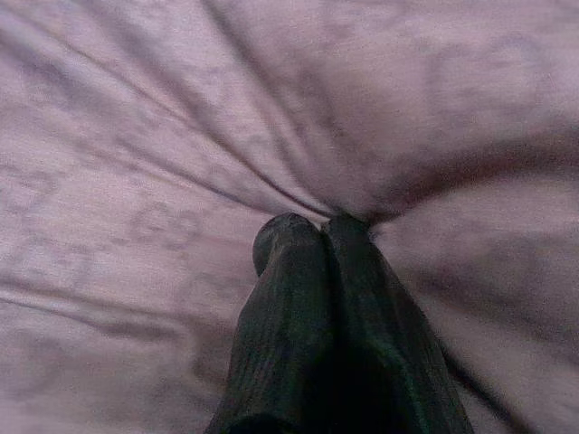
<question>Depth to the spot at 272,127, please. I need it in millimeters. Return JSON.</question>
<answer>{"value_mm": 91}</answer>
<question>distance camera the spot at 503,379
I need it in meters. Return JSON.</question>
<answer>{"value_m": 0.064}</answer>
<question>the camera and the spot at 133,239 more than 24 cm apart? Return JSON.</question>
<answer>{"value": false}</answer>
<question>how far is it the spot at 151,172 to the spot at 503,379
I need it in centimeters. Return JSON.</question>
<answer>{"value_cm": 9.4}</answer>
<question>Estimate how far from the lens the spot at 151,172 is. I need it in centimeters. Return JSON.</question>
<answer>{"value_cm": 10.2}</answer>
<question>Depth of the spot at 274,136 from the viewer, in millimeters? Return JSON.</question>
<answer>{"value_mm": 92}</answer>
